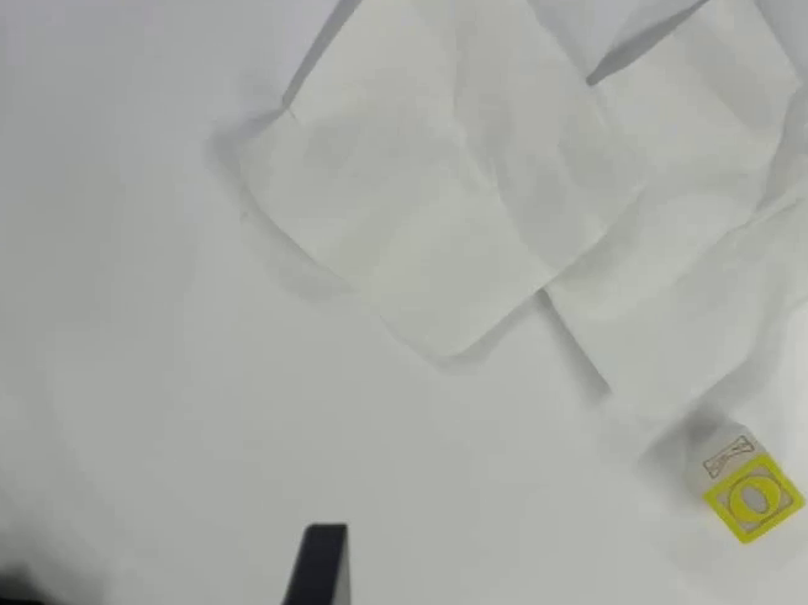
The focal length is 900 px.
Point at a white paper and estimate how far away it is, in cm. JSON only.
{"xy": [439, 169], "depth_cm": 33.8}
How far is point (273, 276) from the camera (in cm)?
35.9
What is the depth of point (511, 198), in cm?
33.8
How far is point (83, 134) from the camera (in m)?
0.34
